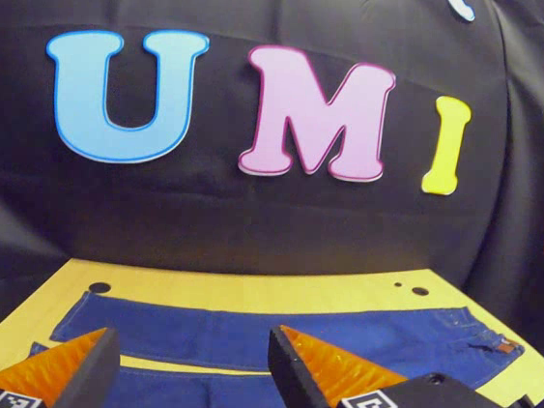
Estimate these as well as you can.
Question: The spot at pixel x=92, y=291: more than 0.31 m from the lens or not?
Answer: Yes

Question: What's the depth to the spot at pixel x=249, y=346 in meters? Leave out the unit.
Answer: 0.514

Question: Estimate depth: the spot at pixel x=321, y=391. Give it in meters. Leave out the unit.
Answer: 0.095

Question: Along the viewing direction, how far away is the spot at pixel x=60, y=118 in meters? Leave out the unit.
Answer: 0.529

